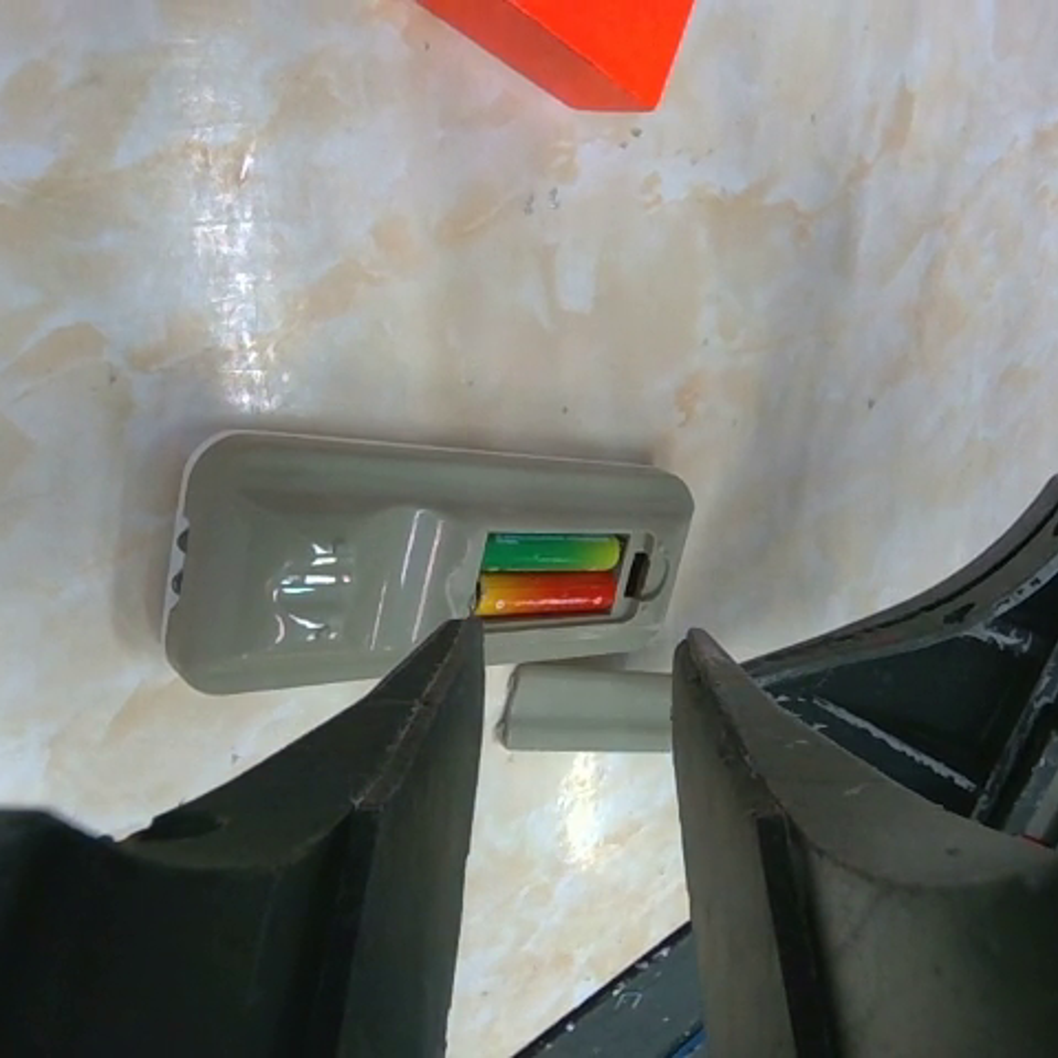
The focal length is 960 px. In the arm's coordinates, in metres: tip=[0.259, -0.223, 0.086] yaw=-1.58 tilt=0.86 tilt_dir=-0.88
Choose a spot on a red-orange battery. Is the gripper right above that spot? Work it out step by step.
Red-orange battery: pixel (512, 594)
Spot straight below the gripper: (389, 555)
Gap right in the picture: about 0.032 m
Gap up in the picture: about -0.018 m
Picture right, in the arm's axes = (cos(yaw), sin(yaw)) = (cos(-1.58), sin(-1.58)) = (-0.009, -1.000)
Picture up, in the arm's axes = (-sin(yaw), cos(yaw)) = (1.000, -0.009)
Move = gap right * picture right + gap up * picture up = 0.032 * (-0.009, -1.000) + (-0.018) * (1.000, -0.009) = (-0.018, -0.032) m
Target = tip + move = (0.259, -0.223) + (-0.018, -0.032) = (0.241, -0.255) m
Length of the move = sqrt((-0.018)^2 + (-0.032)^2) = 0.037 m
Lined up (within 0.02 m)? 0.037 >= 0.02, so no
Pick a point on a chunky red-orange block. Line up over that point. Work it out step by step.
Chunky red-orange block: pixel (591, 45)
Spot straight below the gripper: (389, 555)
Gap right in the picture: about 0.045 m
Gap up in the picture: about 0.093 m
Picture right, in the arm's axes = (cos(yaw), sin(yaw)) = (cos(-1.58), sin(-1.58)) = (-0.009, -1.000)
Picture up, in the arm's axes = (-sin(yaw), cos(yaw)) = (1.000, -0.009)
Move = gap right * picture right + gap up * picture up = 0.045 * (-0.009, -1.000) + 0.093 * (1.000, -0.009) = (0.093, -0.046) m
Target = tip + move = (0.259, -0.223) + (0.093, -0.046) = (0.352, -0.269) m
Length of the move = sqrt(0.093^2 + (-0.046)^2) = 0.104 m
Lined up already (within 0.02 m)? 0.104 >= 0.02, so no
